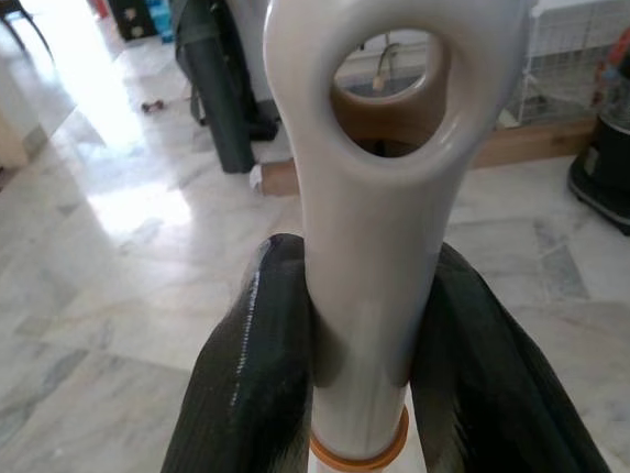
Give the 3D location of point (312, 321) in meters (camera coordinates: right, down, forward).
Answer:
(0.000, 0.014, 0.076)

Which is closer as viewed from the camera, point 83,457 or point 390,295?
point 390,295

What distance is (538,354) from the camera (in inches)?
2.82

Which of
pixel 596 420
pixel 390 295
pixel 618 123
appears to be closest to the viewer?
pixel 390 295

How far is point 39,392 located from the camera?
38.96 inches

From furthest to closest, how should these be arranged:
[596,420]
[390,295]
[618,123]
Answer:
[618,123] > [596,420] > [390,295]

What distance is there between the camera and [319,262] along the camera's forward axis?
0.07 m

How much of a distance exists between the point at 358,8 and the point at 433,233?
33 millimetres

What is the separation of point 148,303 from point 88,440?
338 millimetres

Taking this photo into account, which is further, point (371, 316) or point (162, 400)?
point (162, 400)

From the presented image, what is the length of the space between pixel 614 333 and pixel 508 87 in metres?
1.01

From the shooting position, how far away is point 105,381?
3.227 ft

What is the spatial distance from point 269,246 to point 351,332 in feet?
0.10

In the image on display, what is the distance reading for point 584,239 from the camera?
3.517 ft

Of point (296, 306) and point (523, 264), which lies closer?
point (296, 306)

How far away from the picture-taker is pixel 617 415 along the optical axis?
791mm

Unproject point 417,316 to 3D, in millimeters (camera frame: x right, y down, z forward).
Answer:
(17, 13, 73)

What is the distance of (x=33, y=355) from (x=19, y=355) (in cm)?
3.8

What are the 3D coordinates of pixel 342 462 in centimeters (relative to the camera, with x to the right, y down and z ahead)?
(0.6, 5.0, 10.1)

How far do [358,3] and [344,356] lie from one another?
0.182 ft

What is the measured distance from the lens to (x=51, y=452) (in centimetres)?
88.9

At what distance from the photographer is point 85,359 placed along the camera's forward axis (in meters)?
1.04

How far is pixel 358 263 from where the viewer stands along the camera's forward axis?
6.3cm
